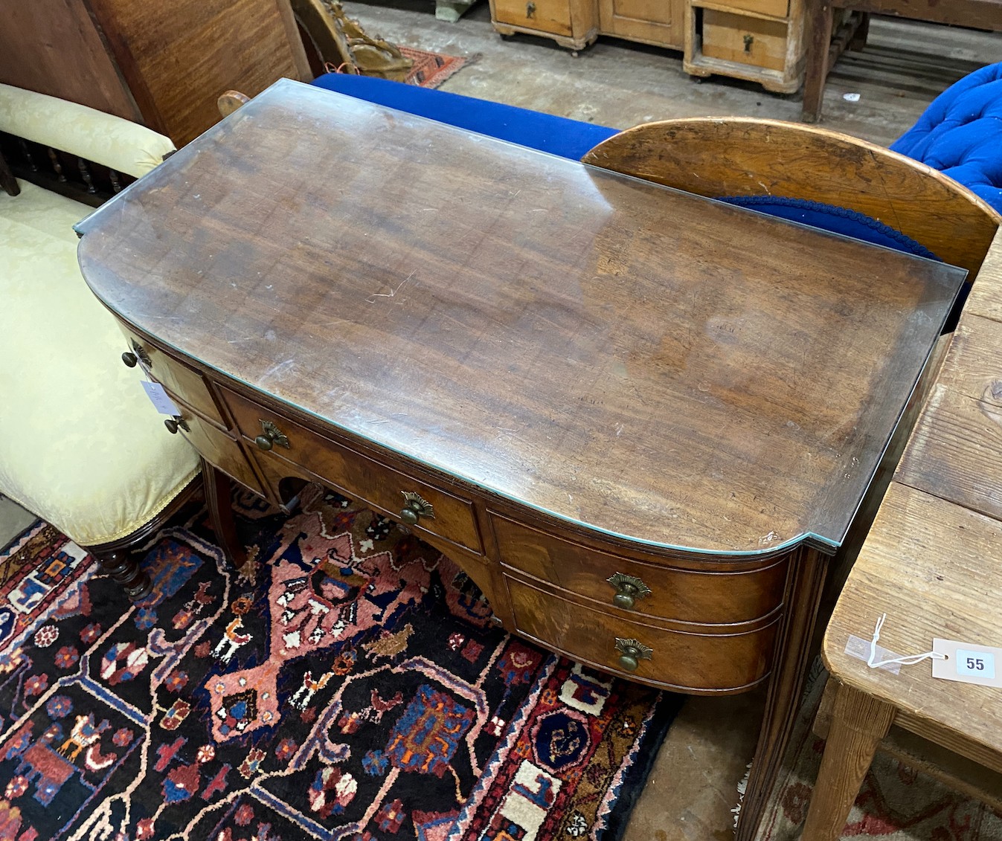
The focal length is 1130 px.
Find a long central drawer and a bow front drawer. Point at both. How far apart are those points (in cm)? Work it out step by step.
Long central drawer: at (357, 473), depth ~ 140.2 cm
Bow front drawer: at (646, 578), depth ~ 123.4 cm
Offset in the image plane ~ 35.3 cm
Depth offset = 140.2 - 123.4 = 16.8 cm
Straight-line distance = sqrt(offset in the image plane**2 + depth offset**2) = sqrt(35.3**2 + 16.8**2) = 39.1 cm
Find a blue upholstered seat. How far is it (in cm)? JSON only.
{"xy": [475, 115], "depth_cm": 212.0}
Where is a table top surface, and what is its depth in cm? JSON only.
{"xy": [529, 321], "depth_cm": 134.5}
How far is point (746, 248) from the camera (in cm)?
137.3
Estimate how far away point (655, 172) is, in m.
1.47
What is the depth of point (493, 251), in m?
1.43
